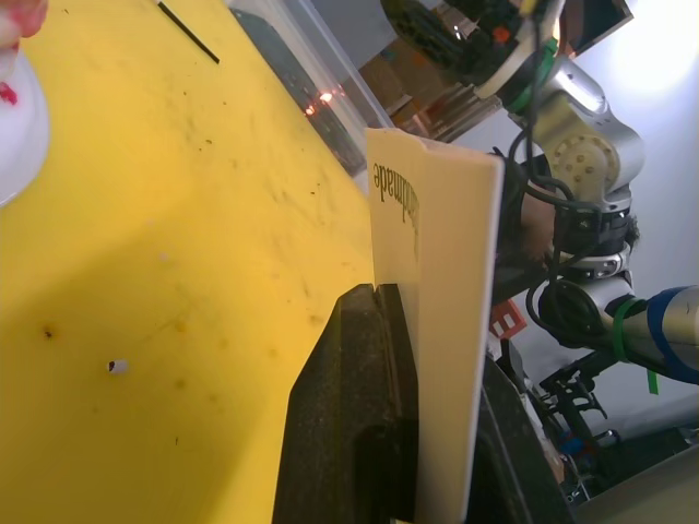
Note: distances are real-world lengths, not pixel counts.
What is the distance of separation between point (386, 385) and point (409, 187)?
0.029 metres

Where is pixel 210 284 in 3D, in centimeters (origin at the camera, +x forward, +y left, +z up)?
(18.1, 5.9, -1.0)

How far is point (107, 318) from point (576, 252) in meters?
0.352

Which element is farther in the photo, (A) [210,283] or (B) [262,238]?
(B) [262,238]

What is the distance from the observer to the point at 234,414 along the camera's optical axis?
154mm

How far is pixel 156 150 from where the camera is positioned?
0.651 feet

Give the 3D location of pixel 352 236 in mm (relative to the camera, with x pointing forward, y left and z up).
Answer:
(352, -2, 19)

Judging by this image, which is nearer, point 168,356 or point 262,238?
point 168,356

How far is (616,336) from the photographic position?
353 mm

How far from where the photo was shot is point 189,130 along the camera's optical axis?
230mm

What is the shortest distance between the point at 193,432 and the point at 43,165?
0.104 m

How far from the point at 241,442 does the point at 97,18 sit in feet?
0.715

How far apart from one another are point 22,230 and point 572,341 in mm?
405

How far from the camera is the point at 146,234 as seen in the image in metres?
0.165

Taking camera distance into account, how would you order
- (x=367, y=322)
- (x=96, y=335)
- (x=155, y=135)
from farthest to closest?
(x=155, y=135), (x=96, y=335), (x=367, y=322)

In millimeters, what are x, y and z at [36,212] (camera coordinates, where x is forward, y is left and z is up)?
(133, 99, 15)

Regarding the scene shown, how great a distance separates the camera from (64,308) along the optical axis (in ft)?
0.400

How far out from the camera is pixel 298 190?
31.1 centimetres

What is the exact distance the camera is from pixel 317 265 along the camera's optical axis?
0.275 meters

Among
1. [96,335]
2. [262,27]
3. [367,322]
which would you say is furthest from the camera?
[262,27]

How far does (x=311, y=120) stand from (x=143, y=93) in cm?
23.1

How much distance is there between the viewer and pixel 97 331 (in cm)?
12.6

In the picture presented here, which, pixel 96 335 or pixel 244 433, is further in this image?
pixel 244 433
